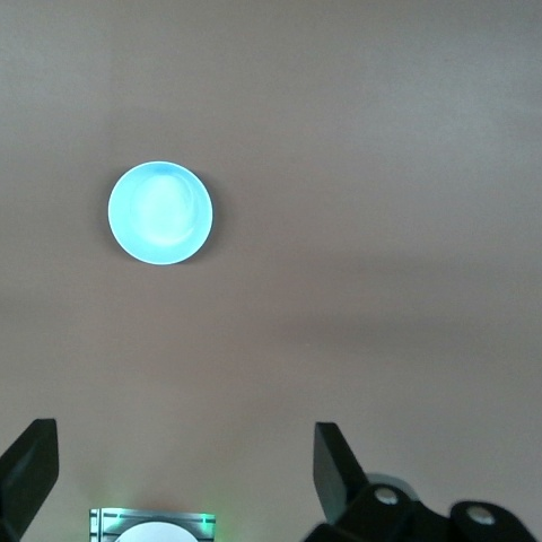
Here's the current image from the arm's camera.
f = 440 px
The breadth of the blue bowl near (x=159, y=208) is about 12.1 cm.
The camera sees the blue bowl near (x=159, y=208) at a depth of 54.1 cm.
